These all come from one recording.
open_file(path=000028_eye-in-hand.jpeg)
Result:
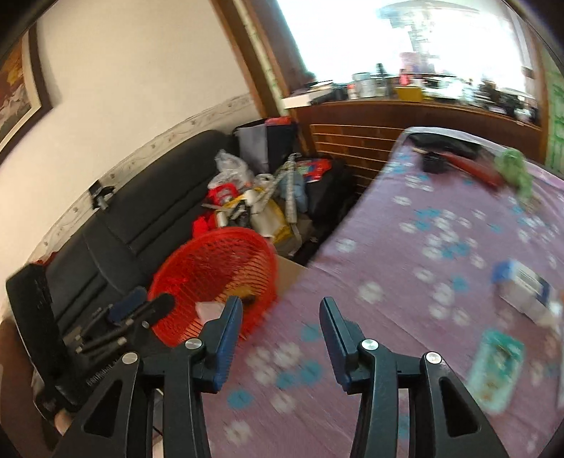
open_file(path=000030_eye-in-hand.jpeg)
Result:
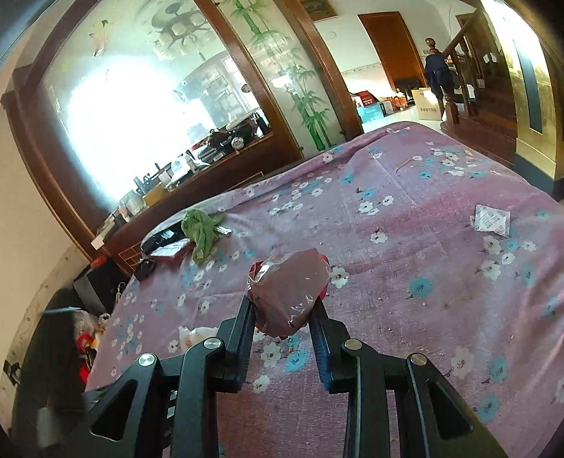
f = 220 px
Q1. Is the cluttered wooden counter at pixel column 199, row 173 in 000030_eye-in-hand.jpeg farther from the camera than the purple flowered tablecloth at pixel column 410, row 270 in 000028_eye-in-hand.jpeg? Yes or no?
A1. Yes.

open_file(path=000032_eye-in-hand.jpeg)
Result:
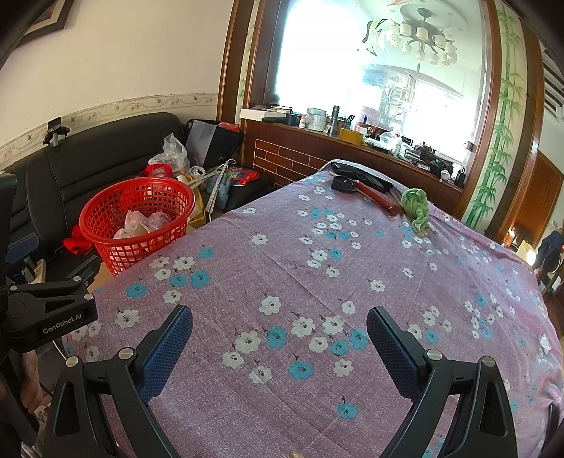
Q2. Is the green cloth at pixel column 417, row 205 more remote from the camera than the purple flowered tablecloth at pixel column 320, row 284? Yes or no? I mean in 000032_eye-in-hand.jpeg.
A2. Yes.

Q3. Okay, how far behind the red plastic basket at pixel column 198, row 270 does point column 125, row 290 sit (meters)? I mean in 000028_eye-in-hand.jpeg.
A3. 0.456 m.

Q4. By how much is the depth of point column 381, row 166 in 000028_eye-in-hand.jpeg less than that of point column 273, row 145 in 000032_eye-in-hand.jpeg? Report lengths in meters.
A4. 0.252 m.

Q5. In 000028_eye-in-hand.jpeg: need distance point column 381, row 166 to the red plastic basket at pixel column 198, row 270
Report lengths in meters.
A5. 0.849 m.

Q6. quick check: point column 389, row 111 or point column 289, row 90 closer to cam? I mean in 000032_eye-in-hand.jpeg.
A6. Point column 389, row 111.

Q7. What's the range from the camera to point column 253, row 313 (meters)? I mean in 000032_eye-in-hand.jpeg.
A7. 0.218 m.

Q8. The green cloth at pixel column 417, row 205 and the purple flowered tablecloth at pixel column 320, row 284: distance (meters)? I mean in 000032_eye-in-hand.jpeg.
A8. 0.392 m.

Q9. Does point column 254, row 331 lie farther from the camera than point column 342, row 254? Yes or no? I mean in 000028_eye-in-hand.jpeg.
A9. No.

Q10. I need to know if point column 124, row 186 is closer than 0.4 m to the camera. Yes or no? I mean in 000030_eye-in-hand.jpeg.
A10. No.

